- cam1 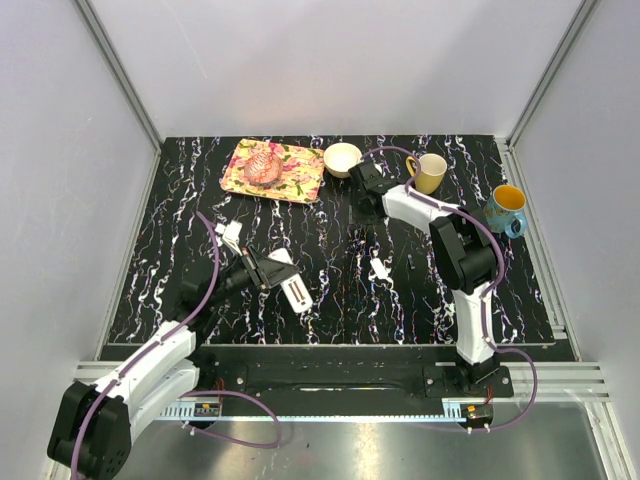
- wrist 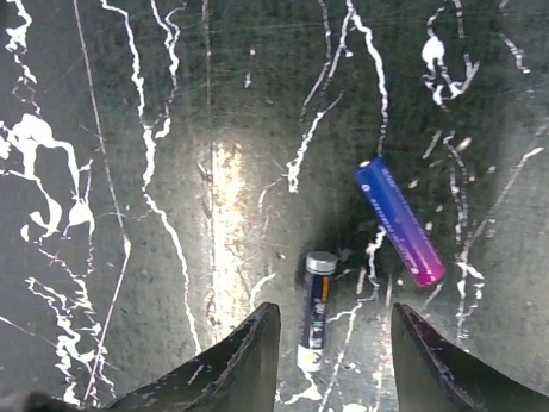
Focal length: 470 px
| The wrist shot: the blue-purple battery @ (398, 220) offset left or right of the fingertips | Right 0.8 inches |
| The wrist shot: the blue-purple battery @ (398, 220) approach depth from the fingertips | 0.8 inches |
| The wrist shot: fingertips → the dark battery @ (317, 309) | 0.4 inches |
